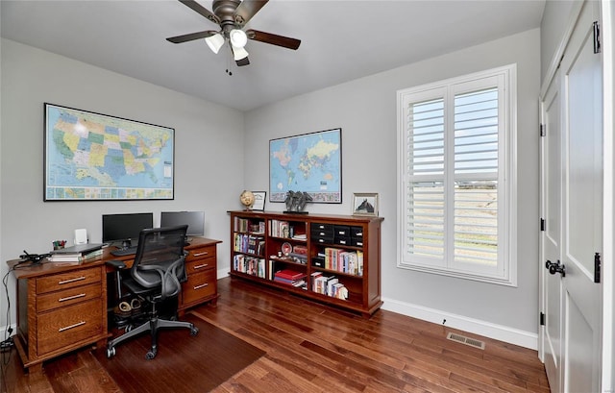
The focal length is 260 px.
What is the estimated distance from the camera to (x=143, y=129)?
3.23 meters

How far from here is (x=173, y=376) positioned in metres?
1.91

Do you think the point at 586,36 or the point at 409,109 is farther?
the point at 409,109

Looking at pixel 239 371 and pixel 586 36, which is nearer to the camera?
pixel 586 36

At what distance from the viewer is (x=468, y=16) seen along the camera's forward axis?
2.07 m

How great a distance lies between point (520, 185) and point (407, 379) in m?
1.86

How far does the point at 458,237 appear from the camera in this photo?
8.26ft

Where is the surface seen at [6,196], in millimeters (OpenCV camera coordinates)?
(-2705, 0, 2312)

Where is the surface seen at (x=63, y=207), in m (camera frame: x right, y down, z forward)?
(-2.49, 0.11, 2.64)

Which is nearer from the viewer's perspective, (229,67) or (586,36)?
(586,36)

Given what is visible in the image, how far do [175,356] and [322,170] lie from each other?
253 cm

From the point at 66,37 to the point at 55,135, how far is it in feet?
3.01

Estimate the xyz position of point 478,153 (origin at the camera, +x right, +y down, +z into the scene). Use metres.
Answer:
(1.60, -0.41, 2.42)

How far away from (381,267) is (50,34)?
394 centimetres

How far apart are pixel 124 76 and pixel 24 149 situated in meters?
1.28

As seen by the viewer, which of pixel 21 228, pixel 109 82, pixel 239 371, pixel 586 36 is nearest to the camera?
pixel 586 36

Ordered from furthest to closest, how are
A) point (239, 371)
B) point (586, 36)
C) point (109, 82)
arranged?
point (109, 82), point (239, 371), point (586, 36)

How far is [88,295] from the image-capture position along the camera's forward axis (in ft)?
7.20

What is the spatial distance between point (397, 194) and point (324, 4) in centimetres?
192

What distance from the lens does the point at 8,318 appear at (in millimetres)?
2326

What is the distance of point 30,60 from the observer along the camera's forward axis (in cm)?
244

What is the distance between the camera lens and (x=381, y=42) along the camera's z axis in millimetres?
2424

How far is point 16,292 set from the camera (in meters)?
2.27
